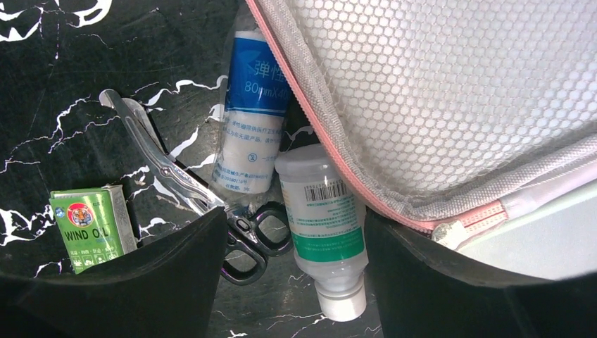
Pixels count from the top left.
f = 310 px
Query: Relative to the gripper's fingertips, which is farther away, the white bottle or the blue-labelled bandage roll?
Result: the blue-labelled bandage roll
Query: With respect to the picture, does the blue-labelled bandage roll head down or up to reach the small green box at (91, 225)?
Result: down
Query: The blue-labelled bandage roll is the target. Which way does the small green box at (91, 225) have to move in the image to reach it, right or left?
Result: right
